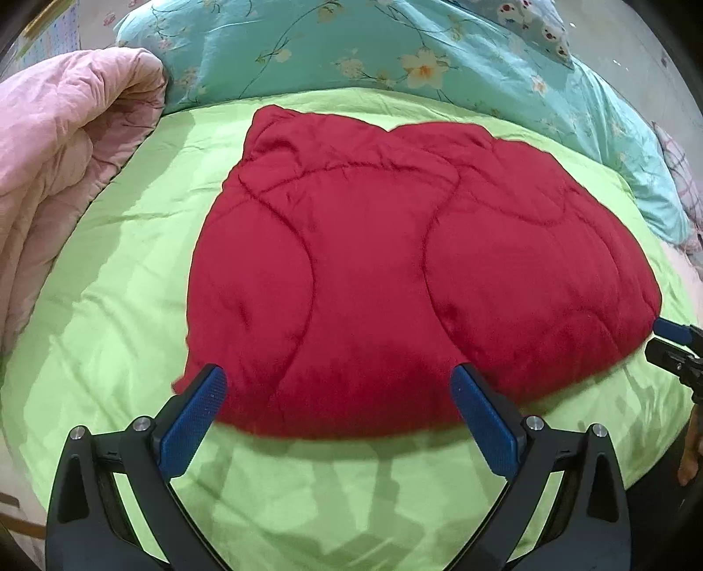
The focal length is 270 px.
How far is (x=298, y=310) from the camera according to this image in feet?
0.404

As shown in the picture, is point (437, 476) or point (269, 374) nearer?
point (269, 374)

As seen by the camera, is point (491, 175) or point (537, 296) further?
point (491, 175)

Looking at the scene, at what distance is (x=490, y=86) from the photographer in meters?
0.386

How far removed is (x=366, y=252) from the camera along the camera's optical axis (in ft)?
0.441

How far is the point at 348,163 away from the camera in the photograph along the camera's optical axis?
0.607 feet

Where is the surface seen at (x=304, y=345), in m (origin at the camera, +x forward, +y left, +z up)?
(0.118, 0.015, -0.026)

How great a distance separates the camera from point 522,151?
0.238 metres

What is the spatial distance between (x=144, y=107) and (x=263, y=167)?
47.2 centimetres

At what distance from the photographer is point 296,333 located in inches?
4.71

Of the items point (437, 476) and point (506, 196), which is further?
point (506, 196)

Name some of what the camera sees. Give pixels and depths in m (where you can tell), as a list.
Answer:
- red quilted garment [396,272]: 0.130 m
- teal floral duvet [396,53]
- rolled pink quilt [57,176]
- lime-green bed cover [110,308]: 0.194 m

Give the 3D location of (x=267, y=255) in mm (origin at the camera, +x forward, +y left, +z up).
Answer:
(138, 37, 17)

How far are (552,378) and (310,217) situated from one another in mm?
180

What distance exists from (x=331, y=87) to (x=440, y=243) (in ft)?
1.544

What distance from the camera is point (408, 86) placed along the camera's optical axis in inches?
16.55

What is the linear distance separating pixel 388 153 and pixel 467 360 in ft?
0.532

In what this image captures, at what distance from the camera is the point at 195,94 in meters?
0.393
